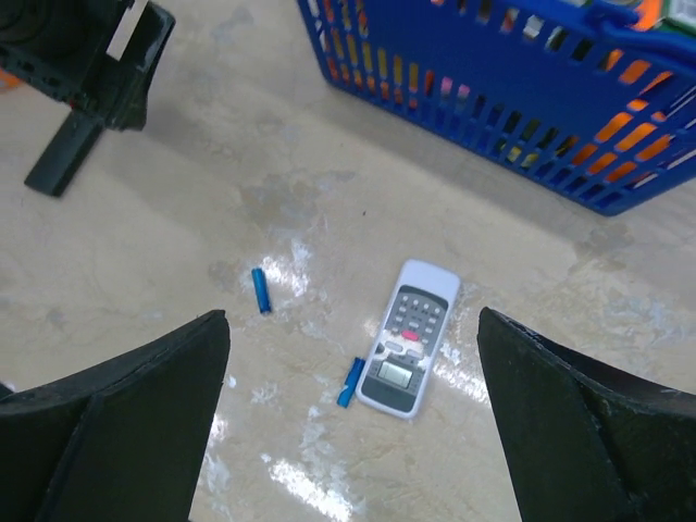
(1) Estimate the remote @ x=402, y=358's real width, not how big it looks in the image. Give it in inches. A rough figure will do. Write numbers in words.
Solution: two inches
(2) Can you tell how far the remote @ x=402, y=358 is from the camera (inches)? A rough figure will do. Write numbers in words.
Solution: fourteen inches
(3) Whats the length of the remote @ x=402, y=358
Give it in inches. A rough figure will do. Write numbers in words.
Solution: five inches
